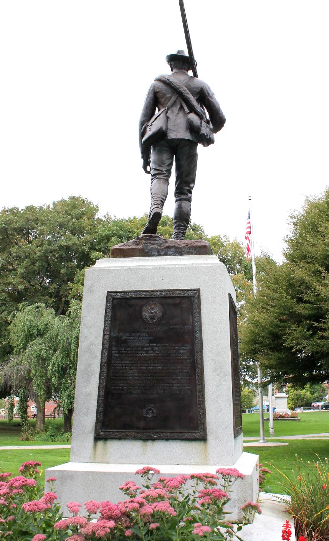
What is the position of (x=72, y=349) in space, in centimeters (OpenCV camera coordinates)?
(-438, 375, 2391)

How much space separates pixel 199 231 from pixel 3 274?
44.4ft

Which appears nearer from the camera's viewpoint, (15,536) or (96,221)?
(15,536)

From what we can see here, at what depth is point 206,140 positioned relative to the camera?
641cm

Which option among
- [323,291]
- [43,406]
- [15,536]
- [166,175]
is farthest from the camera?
[43,406]

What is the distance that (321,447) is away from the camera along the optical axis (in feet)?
60.7

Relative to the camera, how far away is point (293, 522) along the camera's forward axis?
4.90 m

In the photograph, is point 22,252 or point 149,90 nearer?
point 149,90

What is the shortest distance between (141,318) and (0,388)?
2498 cm

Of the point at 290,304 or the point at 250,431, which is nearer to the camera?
the point at 290,304

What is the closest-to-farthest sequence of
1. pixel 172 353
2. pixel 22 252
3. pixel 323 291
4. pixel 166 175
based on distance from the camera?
pixel 172 353
pixel 166 175
pixel 323 291
pixel 22 252

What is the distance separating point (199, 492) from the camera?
12.4 feet

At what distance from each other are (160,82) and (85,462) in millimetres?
4709

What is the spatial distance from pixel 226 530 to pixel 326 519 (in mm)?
1744

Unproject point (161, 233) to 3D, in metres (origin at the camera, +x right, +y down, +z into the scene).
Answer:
(-0.17, -2.25, 30.64)

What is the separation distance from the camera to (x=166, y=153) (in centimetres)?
642

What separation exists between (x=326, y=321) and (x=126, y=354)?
11.1 meters

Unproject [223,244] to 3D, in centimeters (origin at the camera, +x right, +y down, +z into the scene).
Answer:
(410, -180, 3504)

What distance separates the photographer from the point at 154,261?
231 inches

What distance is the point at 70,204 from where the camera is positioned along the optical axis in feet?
114

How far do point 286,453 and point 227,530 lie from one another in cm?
1415

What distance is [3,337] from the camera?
3141 cm

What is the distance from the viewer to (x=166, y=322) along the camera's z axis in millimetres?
5423
